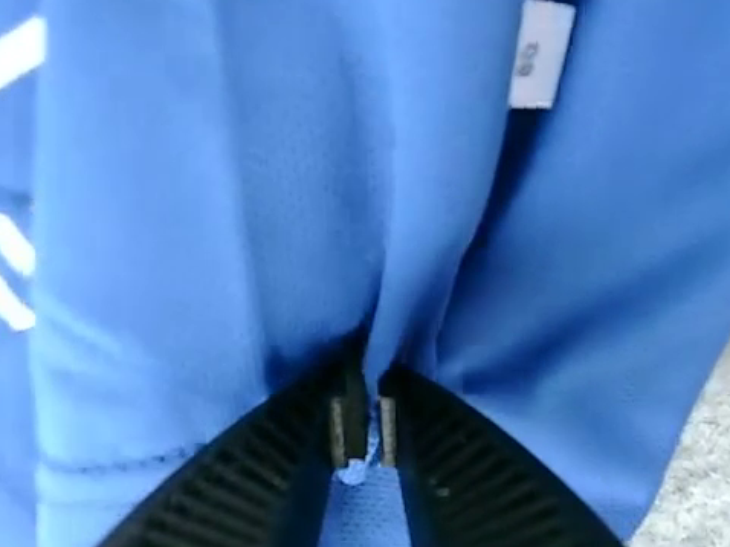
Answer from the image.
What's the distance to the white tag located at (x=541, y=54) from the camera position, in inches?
It's roughly 4.0 inches from the lens.
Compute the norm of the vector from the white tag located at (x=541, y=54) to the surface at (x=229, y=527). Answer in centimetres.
It's about 7.9 centimetres.
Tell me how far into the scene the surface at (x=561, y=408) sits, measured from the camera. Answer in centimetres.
Roughly 13.0 centimetres from the viewpoint.
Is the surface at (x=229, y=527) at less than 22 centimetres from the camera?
yes
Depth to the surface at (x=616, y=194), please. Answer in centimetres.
Looks like 11.4 centimetres.
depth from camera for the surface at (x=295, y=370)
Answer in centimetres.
It's about 12.9 centimetres away.
